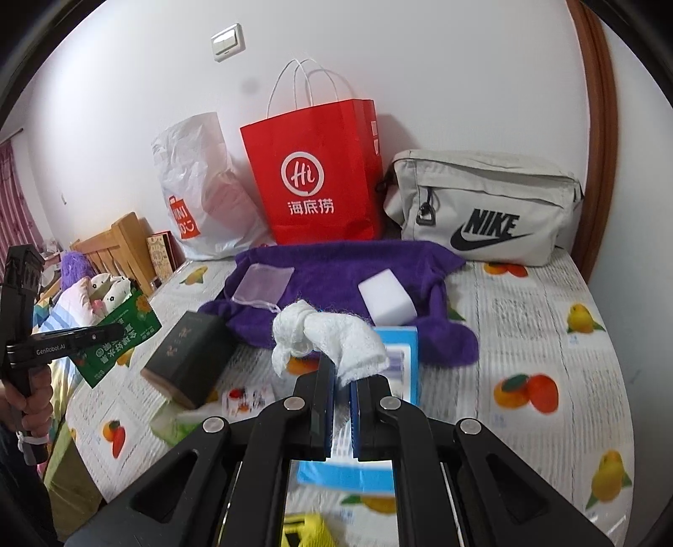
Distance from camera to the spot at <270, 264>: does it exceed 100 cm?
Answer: no
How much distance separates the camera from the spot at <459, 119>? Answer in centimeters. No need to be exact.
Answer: 39
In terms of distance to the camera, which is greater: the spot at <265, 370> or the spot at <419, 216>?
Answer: spot at <419, 216>
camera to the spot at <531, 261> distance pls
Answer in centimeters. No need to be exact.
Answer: 36
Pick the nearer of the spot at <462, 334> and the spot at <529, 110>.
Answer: spot at <462, 334>
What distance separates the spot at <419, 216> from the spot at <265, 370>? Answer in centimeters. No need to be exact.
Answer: 33
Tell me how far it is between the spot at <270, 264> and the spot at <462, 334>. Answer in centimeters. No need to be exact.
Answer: 35
